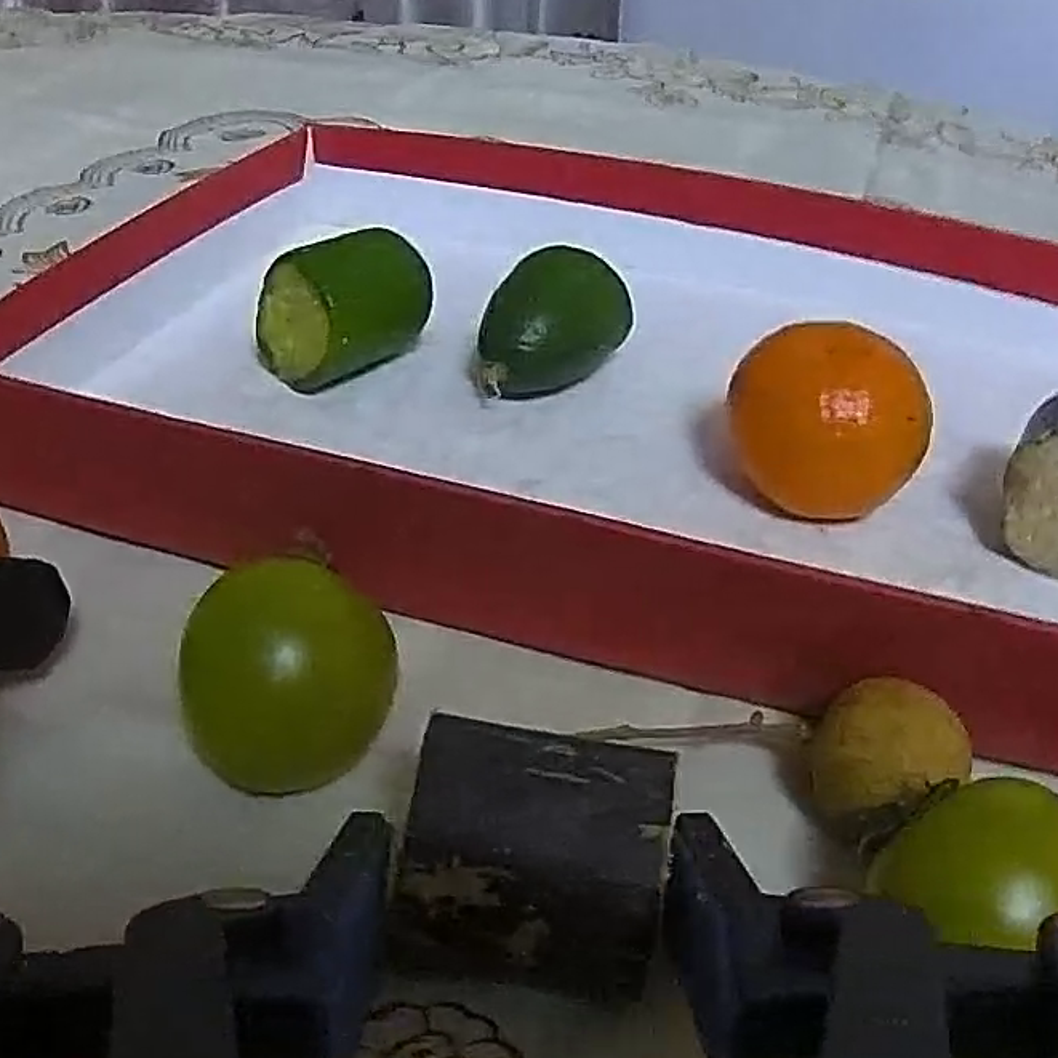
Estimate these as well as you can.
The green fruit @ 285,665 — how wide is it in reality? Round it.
0.03 m
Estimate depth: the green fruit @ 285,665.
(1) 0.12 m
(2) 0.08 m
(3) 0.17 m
3
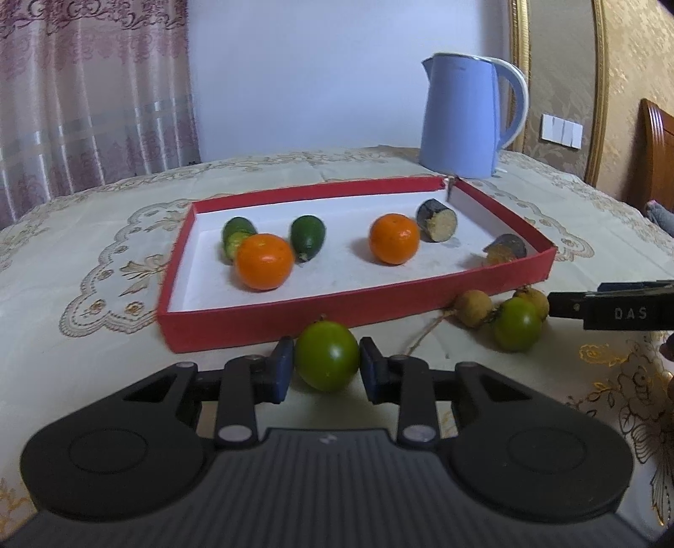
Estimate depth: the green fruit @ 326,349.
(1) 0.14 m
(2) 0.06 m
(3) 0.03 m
1
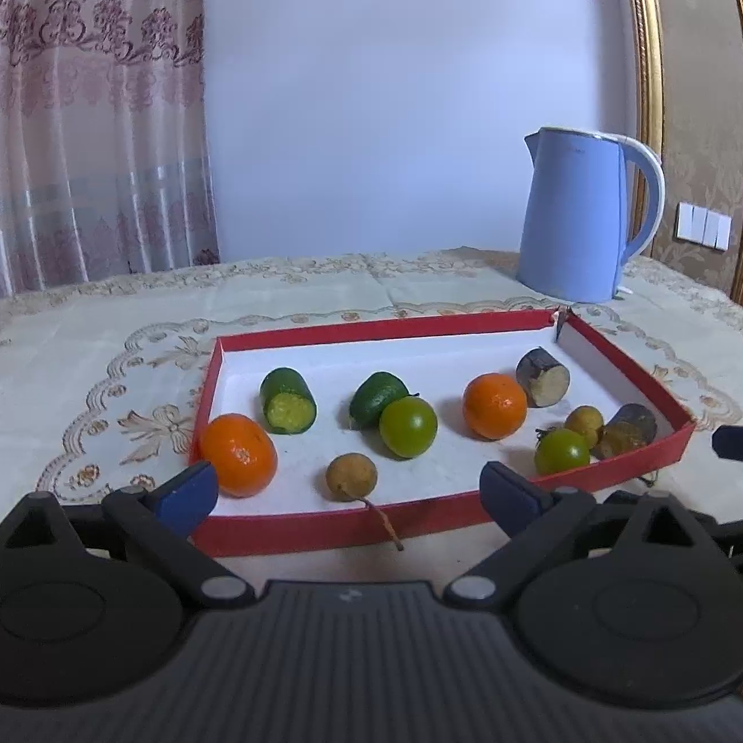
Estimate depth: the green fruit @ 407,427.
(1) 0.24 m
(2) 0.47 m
1
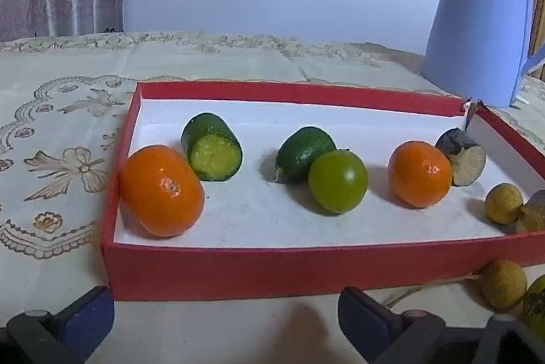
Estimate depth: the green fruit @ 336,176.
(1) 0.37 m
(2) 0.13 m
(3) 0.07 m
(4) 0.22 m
4
